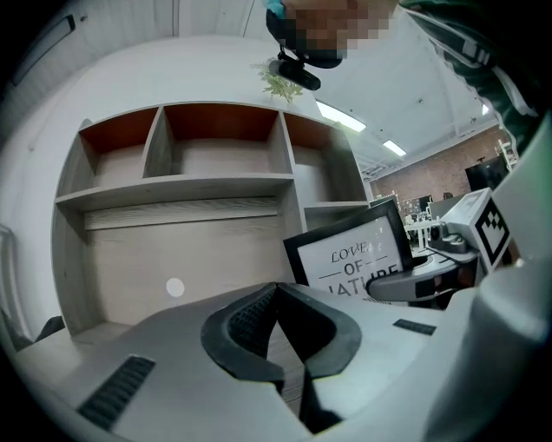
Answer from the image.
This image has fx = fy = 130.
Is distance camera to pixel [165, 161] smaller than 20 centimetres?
no
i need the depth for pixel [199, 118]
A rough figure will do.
about 28 centimetres
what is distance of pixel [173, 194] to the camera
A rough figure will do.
about 25 centimetres
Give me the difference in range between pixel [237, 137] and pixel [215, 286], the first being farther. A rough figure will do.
about 8 centimetres
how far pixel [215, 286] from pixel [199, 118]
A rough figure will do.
about 46 centimetres
